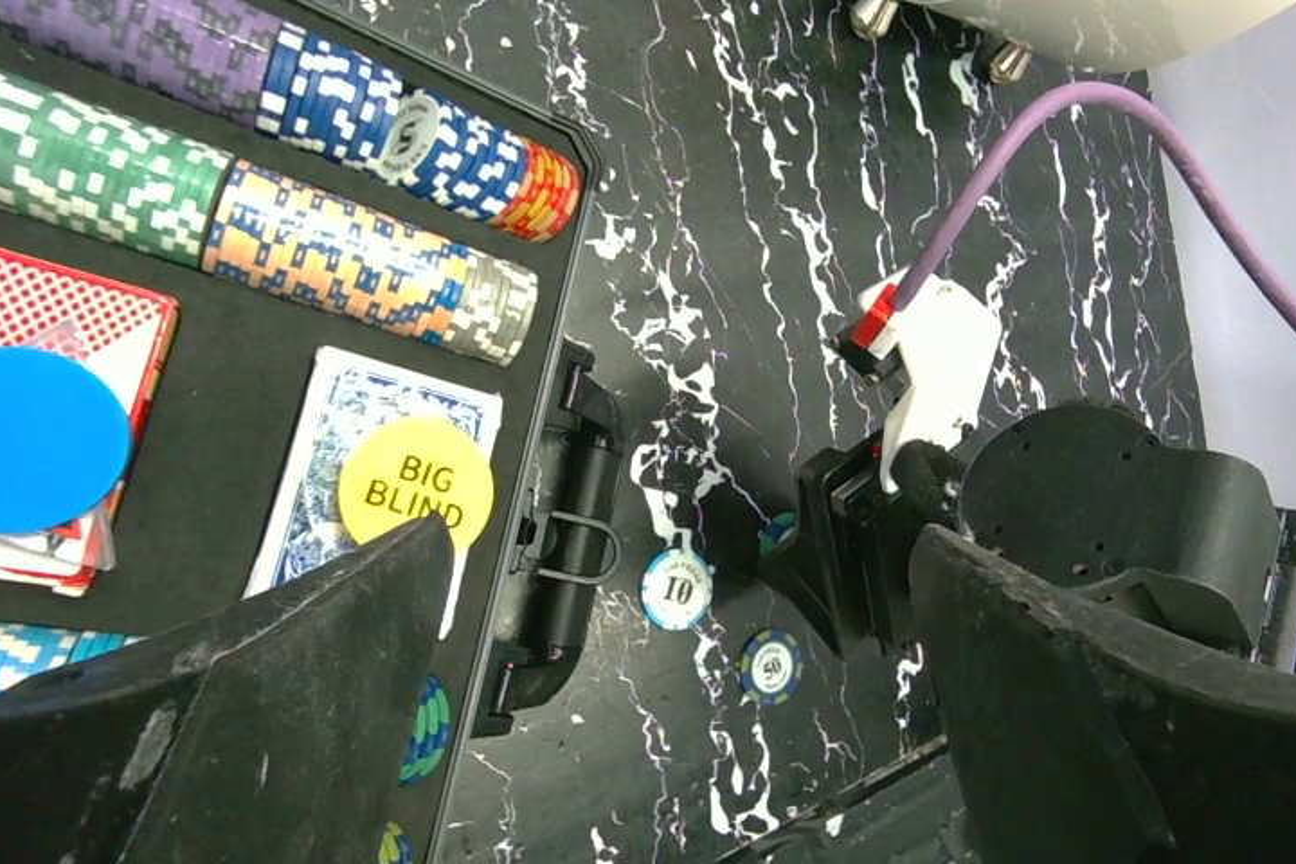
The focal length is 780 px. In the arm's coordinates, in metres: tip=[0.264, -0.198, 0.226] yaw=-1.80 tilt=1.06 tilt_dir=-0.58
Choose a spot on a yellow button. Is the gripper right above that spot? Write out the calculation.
Yellow button: pixel (416, 472)
Going straight down, the gripper lands at: (466, 517)
Gap right in the image ≈ -0.017 m
Gap up in the image ≈ 0.015 m
Image right, in the arm's axes = (cos(yaw), sin(yaw)) = (cos(-1.80), sin(-1.80)) = (-0.227, -0.974)
Image up, in the arm's axes = (-sin(yaw), cos(yaw)) = (0.974, -0.227)
Move = gap right × image right + gap up × image up = -0.017 × (-0.227, -0.974) + 0.015 × (0.974, -0.227) = (0.018, 0.013) m
New position = tip + move = (0.264, -0.198) + (0.018, 0.013) = (0.282, -0.185) m
Distance to move = √(0.018² + 0.013²) = 0.022 m
Lined up (within 0.02 m)? 0.022 ≥ 0.02, so no
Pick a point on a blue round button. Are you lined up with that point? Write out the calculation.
Blue round button: pixel (35, 436)
Going straight down, the gripper lands at: (466, 517)
Gap right in the image ≈ -0.117 m
Gap up in the image ≈ 0.022 m
Image right, in the arm's axes = (cos(yaw), sin(yaw)) = (cos(-1.80), sin(-1.80)) = (-0.227, -0.974)
Image up, in the arm's axes = (-sin(yaw), cos(yaw)) = (0.974, -0.227)
Move = gap right × image right + gap up × image up = -0.117 × (-0.227, -0.974) + 0.022 × (0.974, -0.227) = (0.048, 0.109) m
New position = tip + move = (0.264, -0.198) + (0.048, 0.109) = (0.312, -0.089) m
Distance to move = √(0.048² + 0.109²) = 0.119 m
Lined up (within 0.02 m)? 0.119 ≥ 0.02, so no
